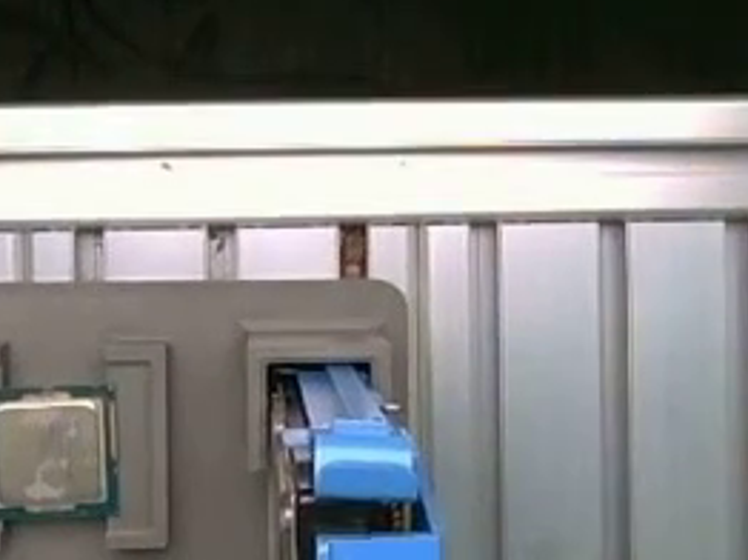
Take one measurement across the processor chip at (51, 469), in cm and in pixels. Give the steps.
True span ≈ 3.6 cm
Edges: (51, 390), (51, 515)
Span in pixels = 515 - 390 = 125 px
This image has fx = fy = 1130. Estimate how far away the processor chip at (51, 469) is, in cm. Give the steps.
Depth = focal length * true span / span in pixels = 1130 * 3.6 / 125 = 32.5 cm
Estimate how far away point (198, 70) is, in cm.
117.4
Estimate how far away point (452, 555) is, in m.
0.34
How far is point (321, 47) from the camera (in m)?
1.18
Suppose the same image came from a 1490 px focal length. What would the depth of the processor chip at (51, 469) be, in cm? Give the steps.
Depth = focal length * true span / span in pixels = 1490 * 3.6 / 125 = 42.9 cm
